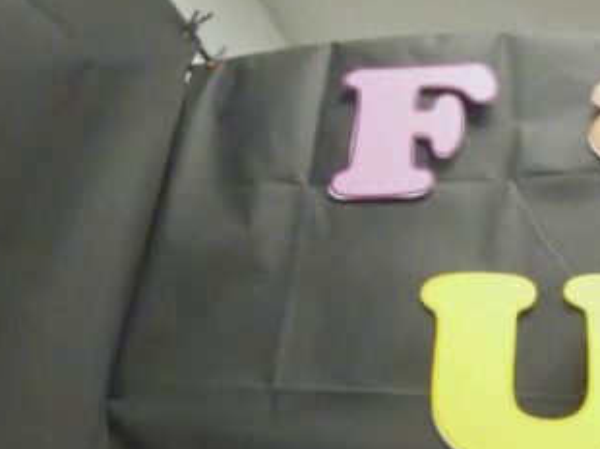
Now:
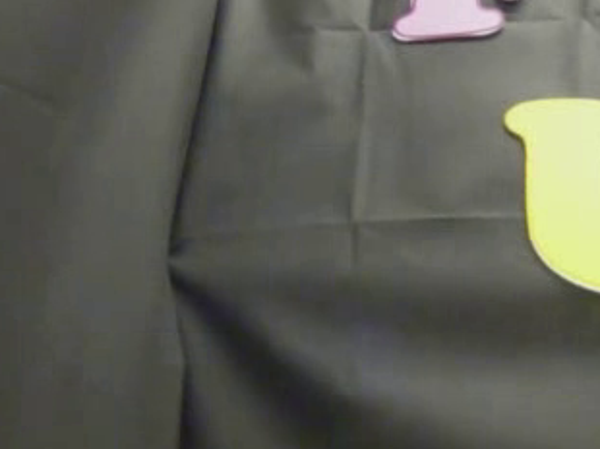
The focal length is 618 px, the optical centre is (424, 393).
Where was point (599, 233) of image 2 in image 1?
[498, 413]
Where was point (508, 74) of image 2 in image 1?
[431, 240]
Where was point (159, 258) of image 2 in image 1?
[98, 400]
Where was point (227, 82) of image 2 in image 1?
[173, 227]
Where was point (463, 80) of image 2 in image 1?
[388, 244]
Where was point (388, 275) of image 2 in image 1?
[299, 439]
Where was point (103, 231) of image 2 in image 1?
[48, 378]
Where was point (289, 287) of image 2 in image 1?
[211, 442]
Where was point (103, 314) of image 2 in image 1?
out of view
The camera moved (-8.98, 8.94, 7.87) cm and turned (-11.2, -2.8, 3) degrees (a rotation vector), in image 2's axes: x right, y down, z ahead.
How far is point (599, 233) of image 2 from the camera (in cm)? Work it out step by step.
Same point in image 1: (498, 413)
Lens distortion: too large to triangulate
Estimated depth ~ 78.2 cm
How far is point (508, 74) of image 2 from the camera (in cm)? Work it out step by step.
Same point in image 1: (431, 240)
Lens distortion: too large to triangulate
Estimated depth ~ 82.0 cm
